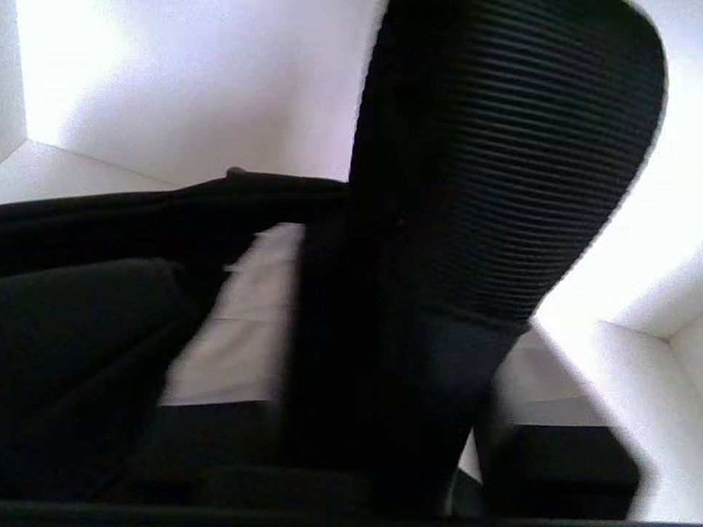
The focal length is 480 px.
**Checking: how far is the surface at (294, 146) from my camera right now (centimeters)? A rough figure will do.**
About 51 centimeters.

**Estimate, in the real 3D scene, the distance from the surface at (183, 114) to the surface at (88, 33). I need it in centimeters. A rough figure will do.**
Approximately 11 centimeters.

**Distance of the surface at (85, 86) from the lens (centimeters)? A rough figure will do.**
47 centimeters or so.

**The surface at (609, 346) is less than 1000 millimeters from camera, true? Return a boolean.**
True

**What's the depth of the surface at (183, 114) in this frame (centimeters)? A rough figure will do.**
About 49 centimeters from the camera.

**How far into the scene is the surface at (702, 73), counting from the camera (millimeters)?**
It's about 452 millimeters away.

